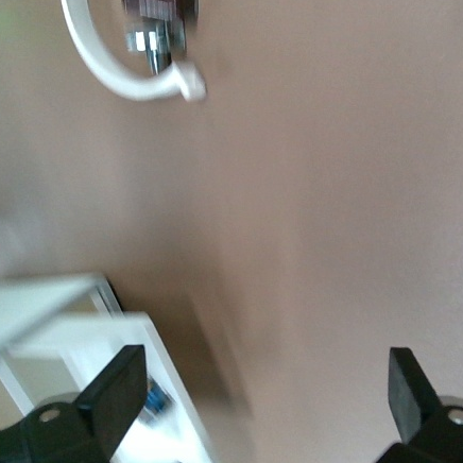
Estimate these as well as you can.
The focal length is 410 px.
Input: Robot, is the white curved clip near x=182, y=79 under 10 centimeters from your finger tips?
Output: no
